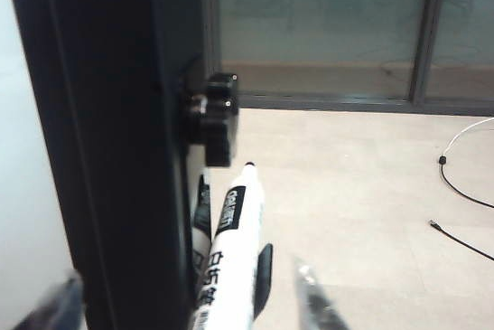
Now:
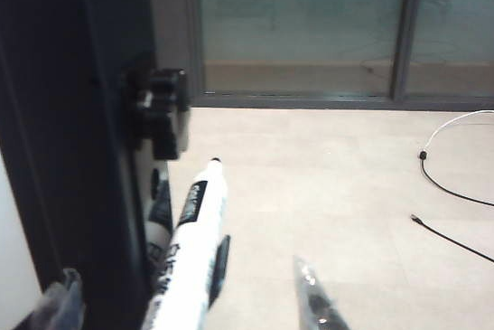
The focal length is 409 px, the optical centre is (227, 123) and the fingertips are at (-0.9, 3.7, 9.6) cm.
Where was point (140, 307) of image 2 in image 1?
[183, 316]
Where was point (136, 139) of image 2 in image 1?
[188, 145]
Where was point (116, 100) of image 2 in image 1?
[174, 107]
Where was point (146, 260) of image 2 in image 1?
[192, 268]
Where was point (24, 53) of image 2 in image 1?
[84, 56]
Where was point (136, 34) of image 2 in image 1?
[188, 37]
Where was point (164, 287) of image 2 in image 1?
[210, 297]
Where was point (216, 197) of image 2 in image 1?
[254, 203]
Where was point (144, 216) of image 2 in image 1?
[191, 223]
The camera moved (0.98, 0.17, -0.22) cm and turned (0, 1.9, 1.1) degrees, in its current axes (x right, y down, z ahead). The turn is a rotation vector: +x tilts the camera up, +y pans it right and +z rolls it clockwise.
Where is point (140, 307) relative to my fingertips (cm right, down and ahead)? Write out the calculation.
Match in image 1: (183, 316)
Lens distortion: small
Without the rotation = (183, 316) rotated by (0, -1.9, -1.1) degrees = (173, 318)
Parallax in x = 173 - 140 = 33 px
Pixels from centre = 173 - 227 = -54 px
Depth = (focal length × move right - pixels from centre × move ahead) / parallax = (409 × 0.98 - (-54) × (-0.22)) / 33 = (400.82 - 11.88) / 33 = 388.94 / 33 = 11.8 cm
Right of the camera = (x - centre x) × depth / focal length = (140 - 227) × 11.8 / 409 = -2.5 cm
Down from the camera = (y - centre y) × depth / focal length = (307 - 123) × 11.8 / 409 = 5.3 cm
Offset = (right, down, depth) - fingertips = (-2.5, 5.3, 11.8) - (-0.9, 3.7, 9.6) = (-1.6, 1.6, 2.2) cm
Between the fingers? no
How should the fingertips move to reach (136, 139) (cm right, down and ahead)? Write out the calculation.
Match in image 1: (188, 145)
Lens distortion: small
Without the rotation = (188, 145) rotated by (0, -1.9, -1.1) degrees = (175, 146)
Parallax in x = 175 - 136 = 39 px
Pixels from centre = 175 - 227 = -52 px
Depth = (focal length × move right - pixels from centre × move ahead) / parallax = (409 × 0.98 - (-52) × (-0.22)) / 39 = (400.82 - 11.44) / 39 = 389.38 / 39 = 10.0 cm
Right of the camera = (x - centre x) × depth / focal length = (136 - 227) × 10.0 / 409 = -2.2 cm
Down from the camera = (y - centre y) × depth / focal length = (139 - 123) × 10.0 / 409 = 0.4 cm
Offset = (right, down, depth) - fingertips = (-2.2, 0.4, 10.0) - (-0.9, 3.7, 9.6) = (-1.3, -3.3, 0.4) cm
Between the fingers? no
